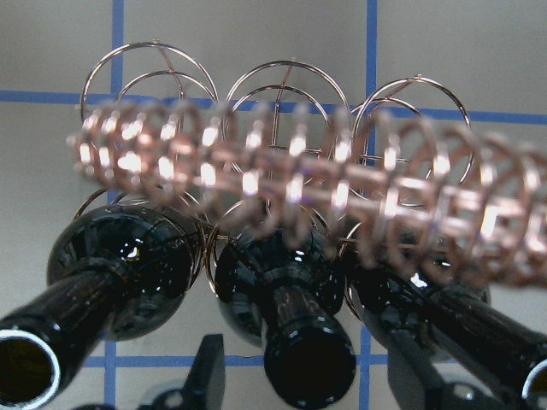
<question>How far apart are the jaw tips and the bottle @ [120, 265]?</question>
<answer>About 91mm.</answer>
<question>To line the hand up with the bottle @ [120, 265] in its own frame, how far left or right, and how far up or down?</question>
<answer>82mm left and 30mm up.</answer>
